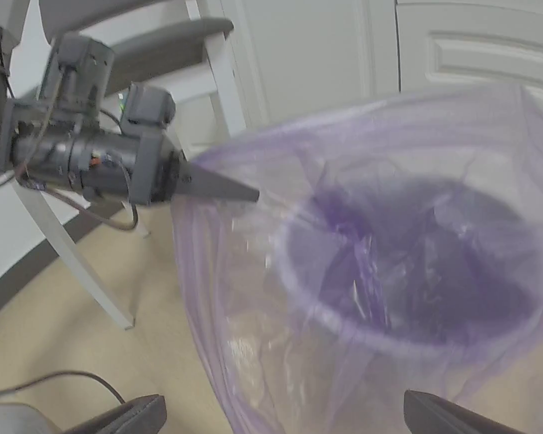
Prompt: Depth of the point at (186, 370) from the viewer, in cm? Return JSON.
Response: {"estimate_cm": 36.8}

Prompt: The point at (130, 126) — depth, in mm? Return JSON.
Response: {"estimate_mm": 191}

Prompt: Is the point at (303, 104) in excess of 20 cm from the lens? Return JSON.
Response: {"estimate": true}

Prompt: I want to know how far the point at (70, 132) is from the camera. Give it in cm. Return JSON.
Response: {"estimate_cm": 17.2}

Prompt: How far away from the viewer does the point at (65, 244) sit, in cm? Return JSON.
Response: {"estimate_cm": 36.1}

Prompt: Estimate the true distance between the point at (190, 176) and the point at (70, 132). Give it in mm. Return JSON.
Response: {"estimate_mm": 104}

